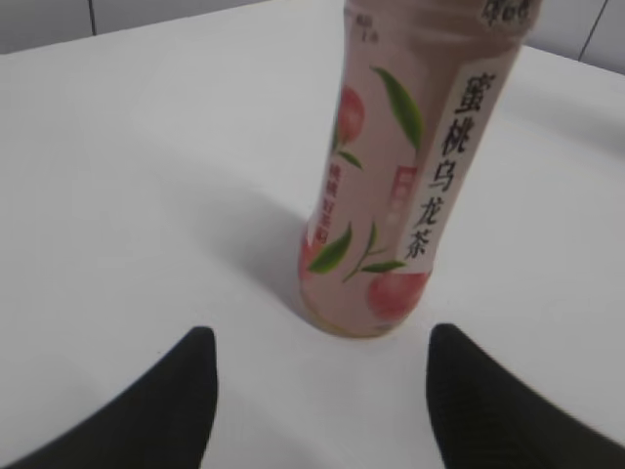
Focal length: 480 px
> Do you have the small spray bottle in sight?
No.
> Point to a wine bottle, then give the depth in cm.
I don't see a wine bottle.
